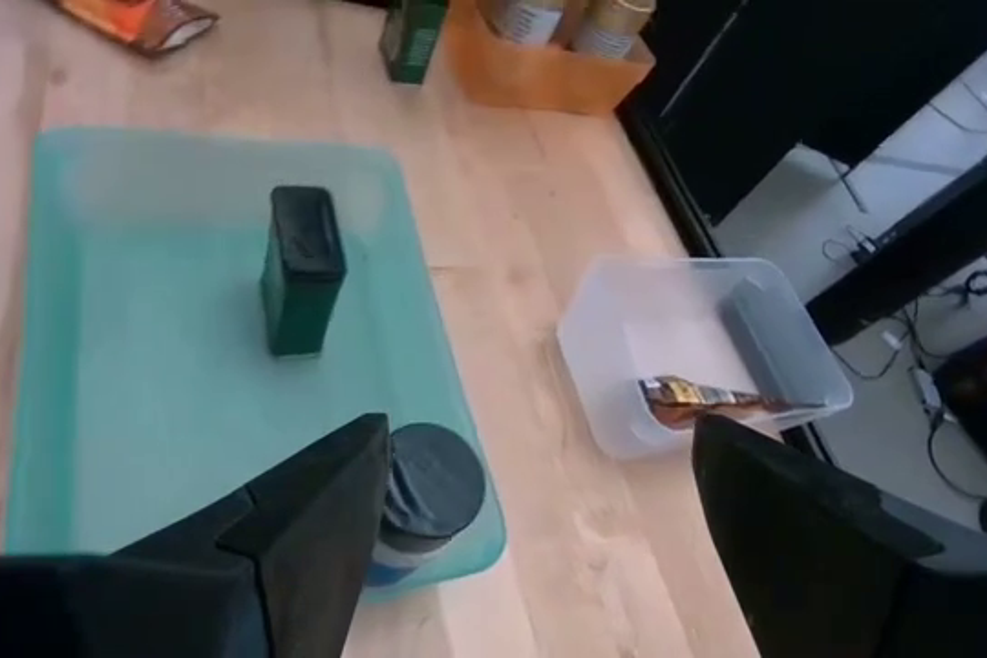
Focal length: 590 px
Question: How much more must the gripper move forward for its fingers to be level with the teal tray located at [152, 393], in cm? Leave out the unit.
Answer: 17.8

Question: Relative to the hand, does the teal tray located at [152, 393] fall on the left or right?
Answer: left

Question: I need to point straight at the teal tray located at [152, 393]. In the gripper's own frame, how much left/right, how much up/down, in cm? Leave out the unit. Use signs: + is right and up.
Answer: -18.3, -8.2

